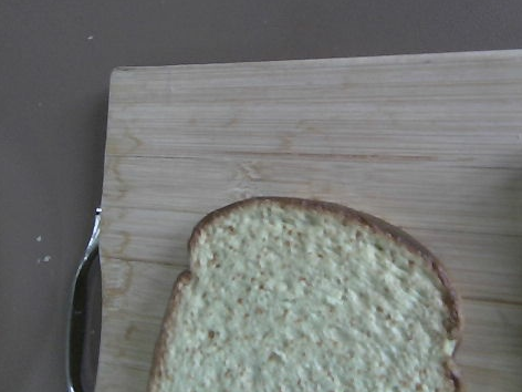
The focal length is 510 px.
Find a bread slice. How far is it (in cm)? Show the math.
Location: (312, 318)
Edges: (165, 317), (458, 317)
Apparent size = 458 - 165 = 293 px
True size: about 10.7 cm
Distance from the camera = focal length * true size / apparent size = 510 * 10.7 / 293 = 18.6 cm
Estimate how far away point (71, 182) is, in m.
0.26
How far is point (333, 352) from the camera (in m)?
0.17
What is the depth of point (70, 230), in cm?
25.9
